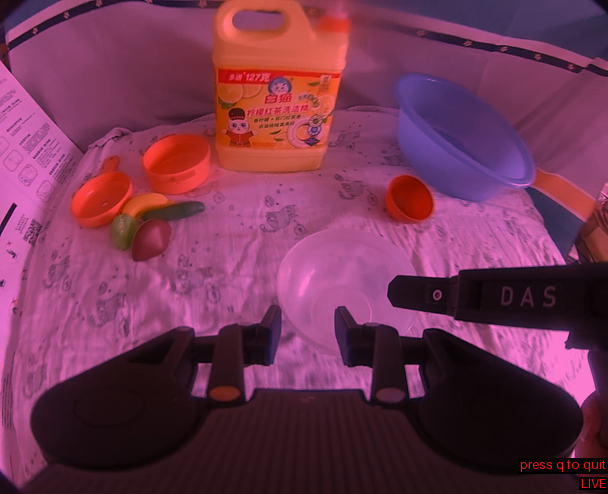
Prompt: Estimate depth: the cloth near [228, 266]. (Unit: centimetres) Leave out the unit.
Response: 27.9

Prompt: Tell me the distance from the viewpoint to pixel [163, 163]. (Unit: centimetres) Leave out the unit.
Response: 34.8

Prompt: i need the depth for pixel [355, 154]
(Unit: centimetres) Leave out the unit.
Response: 41.7

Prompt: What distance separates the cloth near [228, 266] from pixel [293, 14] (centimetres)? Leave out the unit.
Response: 27.7

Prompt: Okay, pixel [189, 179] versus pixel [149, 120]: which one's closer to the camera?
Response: pixel [189, 179]

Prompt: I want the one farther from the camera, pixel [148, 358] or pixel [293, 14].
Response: pixel [293, 14]

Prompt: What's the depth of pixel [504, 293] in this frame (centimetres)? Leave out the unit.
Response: 7.6

